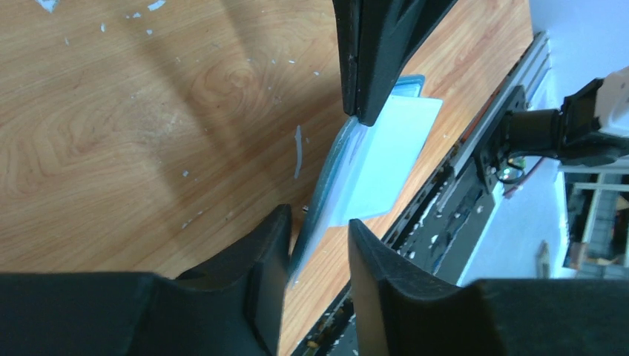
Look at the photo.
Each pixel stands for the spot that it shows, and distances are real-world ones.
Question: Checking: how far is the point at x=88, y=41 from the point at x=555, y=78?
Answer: 795 mm.

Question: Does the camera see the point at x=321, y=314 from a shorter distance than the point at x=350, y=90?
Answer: No.

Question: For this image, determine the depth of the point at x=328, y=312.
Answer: 238 mm.

